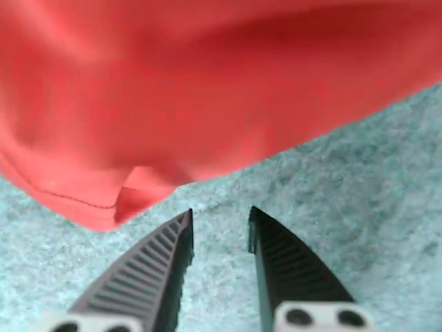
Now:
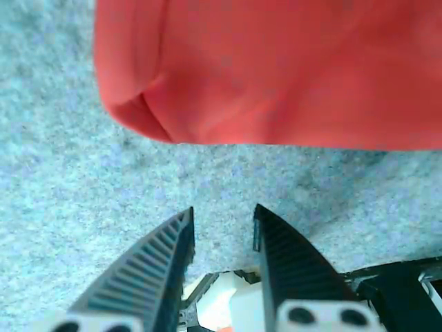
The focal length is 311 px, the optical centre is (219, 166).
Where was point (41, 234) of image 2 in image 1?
out of view
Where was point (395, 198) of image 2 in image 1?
[400, 290]
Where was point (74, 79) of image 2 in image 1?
[100, 249]
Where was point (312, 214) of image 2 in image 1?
hidden
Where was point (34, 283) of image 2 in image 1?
out of view
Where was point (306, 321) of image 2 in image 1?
on the gripper
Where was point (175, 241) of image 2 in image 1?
on the gripper
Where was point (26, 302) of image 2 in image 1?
out of view
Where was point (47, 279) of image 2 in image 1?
out of view
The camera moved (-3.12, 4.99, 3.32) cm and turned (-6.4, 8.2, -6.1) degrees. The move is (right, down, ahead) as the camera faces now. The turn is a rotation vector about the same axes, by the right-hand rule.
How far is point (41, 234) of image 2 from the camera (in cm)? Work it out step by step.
In image 1: out of view, so can't triangulate
Estimated depth ~ 17.4 cm
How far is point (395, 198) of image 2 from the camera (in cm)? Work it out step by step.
In image 1: (400, 290)
Lens distortion: small
With the camera's turn undone = (400, 290) rotated by (6.4, -8.2, 6.1) degrees = (329, 259)
Parallax in x = 329 - 395 = -66 px
Pixels from centre = 329 - 219 = 110 px
Depth = (focal length * move right - pixels from centre * move ahead) / parallax = (311 * (-3.12) - 110 * 3.32) / (-66) = (-970.32 - 365.2) / (-66) = -1335.52 / (-66) = 20.2 cm
